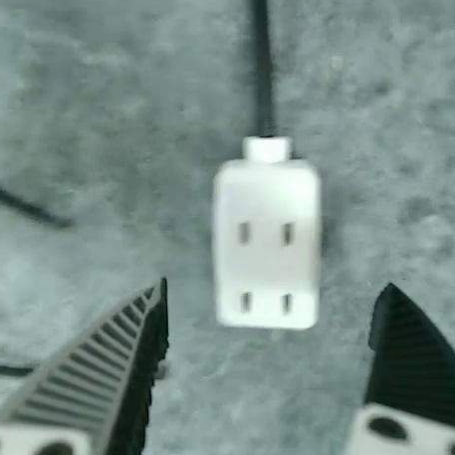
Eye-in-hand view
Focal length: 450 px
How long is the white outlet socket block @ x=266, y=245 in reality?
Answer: About 6.4 centimetres, I think.
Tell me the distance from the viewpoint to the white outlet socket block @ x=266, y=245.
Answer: 14.4 centimetres, roughly.
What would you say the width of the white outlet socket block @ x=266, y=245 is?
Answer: The white outlet socket block @ x=266, y=245: about 3.4 centimetres.
